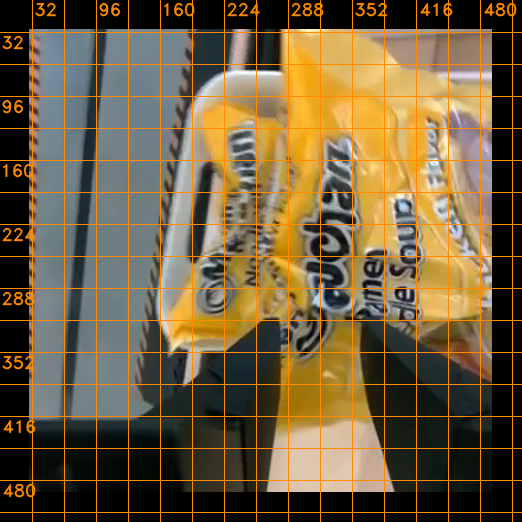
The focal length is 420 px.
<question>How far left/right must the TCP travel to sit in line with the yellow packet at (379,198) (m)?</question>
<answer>0.02 meters to the right</answer>
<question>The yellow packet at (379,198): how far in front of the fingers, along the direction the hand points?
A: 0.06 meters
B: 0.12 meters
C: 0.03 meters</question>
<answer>C</answer>
